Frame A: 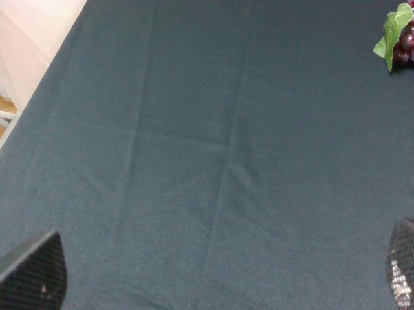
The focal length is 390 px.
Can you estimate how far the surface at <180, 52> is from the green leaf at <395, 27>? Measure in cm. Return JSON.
{"answer_cm": 25.4}
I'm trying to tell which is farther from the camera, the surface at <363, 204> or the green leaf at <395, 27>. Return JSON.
{"answer": "green leaf at <395, 27>"}
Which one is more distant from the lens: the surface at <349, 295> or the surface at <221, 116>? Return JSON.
{"answer": "surface at <221, 116>"}
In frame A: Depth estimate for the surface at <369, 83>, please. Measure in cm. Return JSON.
{"answer_cm": 46.9}
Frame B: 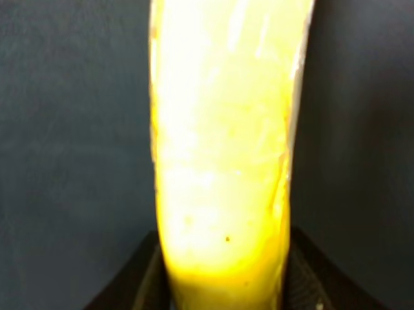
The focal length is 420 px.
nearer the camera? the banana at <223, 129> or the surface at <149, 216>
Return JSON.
{"answer": "banana at <223, 129>"}
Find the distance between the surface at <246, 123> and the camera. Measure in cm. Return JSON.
{"answer_cm": 9.3}
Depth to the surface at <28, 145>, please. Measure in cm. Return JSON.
{"answer_cm": 16.4}
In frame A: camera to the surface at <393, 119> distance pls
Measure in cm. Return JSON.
{"answer_cm": 44.1}
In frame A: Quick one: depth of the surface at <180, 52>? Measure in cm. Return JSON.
{"answer_cm": 47.8}
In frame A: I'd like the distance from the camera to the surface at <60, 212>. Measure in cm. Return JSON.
{"answer_cm": 36.2}
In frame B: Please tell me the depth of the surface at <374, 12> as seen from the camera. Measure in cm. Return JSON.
{"answer_cm": 15.4}
